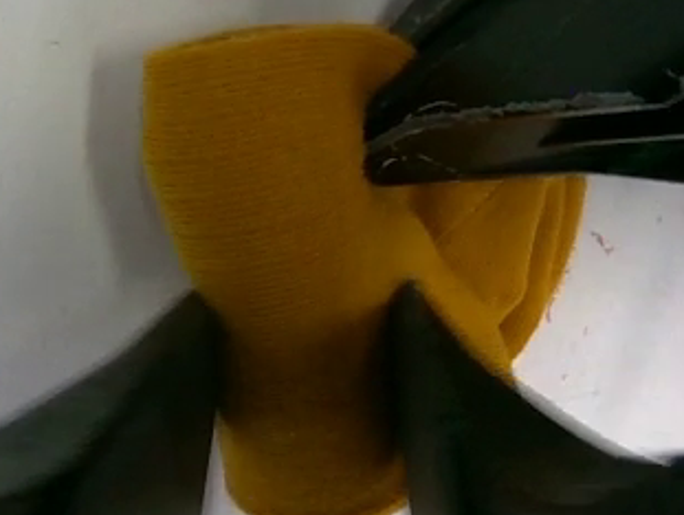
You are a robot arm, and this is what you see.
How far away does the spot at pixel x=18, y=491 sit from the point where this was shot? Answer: 6.5 cm
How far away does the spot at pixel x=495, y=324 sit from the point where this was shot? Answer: 17.6 cm
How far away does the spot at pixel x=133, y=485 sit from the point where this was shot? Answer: 7.8 cm
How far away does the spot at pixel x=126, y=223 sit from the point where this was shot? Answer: 15.3 cm
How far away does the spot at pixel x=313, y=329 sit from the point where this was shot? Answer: 13.1 cm
